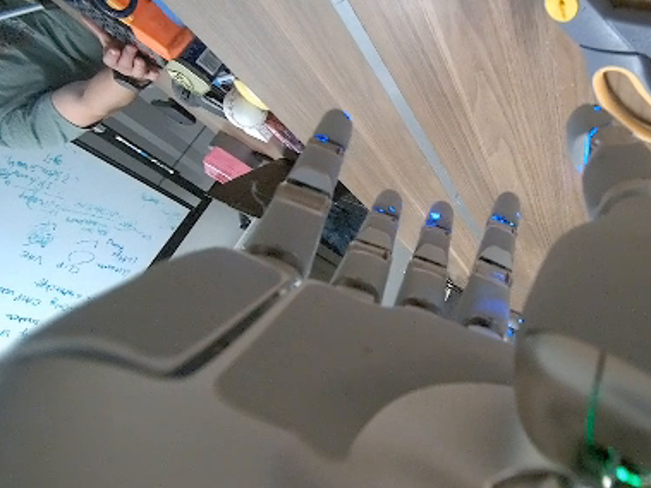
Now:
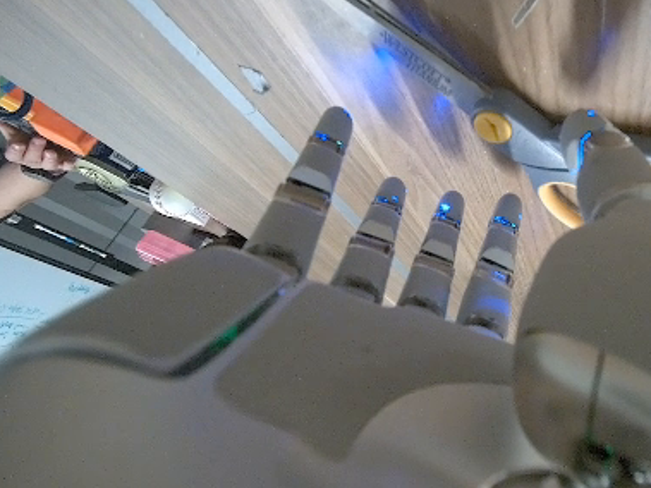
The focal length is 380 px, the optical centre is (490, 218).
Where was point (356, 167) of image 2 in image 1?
[425, 64]
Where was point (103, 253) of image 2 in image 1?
[171, 170]
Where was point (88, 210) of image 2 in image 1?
[158, 129]
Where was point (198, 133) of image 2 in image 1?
[287, 26]
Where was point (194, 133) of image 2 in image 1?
[284, 26]
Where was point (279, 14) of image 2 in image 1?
out of view
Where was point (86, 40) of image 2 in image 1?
out of view
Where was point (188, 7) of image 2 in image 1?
out of view
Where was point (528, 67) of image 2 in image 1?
out of view
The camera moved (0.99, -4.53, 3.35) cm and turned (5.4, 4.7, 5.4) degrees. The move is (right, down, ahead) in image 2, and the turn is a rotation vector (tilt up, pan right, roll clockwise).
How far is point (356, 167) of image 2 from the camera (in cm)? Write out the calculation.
Same point in image 1: (425, 64)
Lens distortion: small, but non-square pixels can throw off triangulation
Depth by eye ≈ 27.1 cm
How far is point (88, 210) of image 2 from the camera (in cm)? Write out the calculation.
Same point in image 1: (158, 129)
Lens distortion: small, but non-square pixels can throw off triangulation
Depth by eye ≈ 162.8 cm
